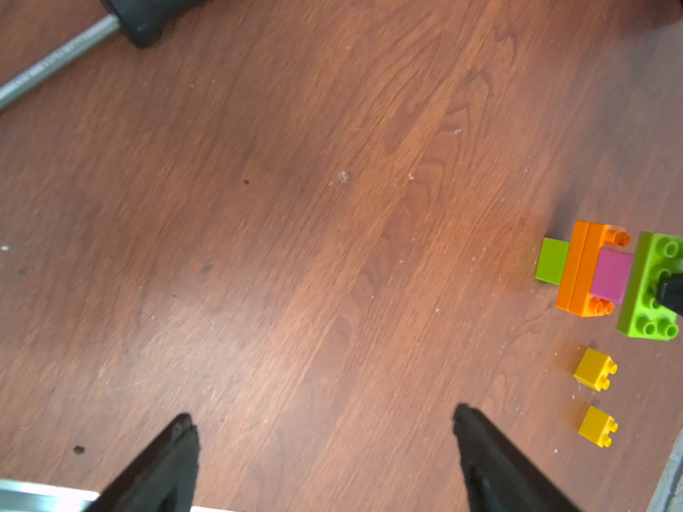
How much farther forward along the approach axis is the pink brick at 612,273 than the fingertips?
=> 14 cm.
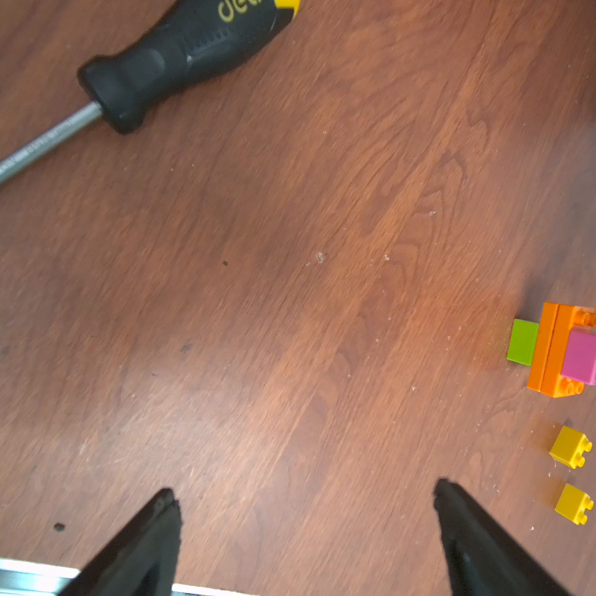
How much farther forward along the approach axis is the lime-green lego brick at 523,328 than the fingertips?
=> 17 cm.
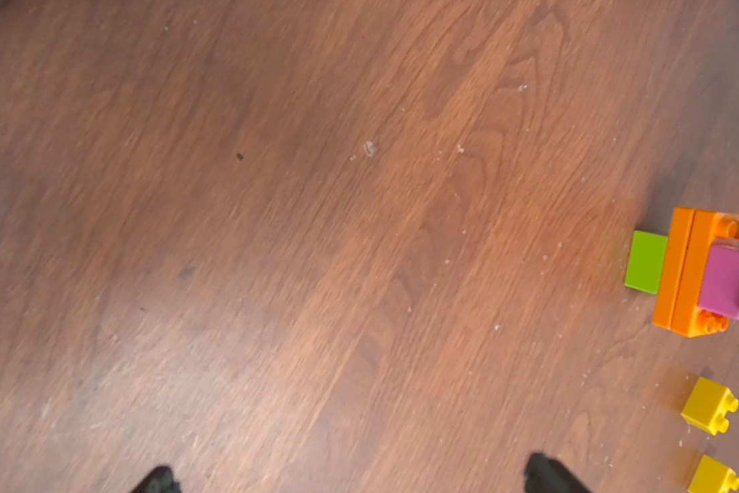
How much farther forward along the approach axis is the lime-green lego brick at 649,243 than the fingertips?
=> 17 cm.
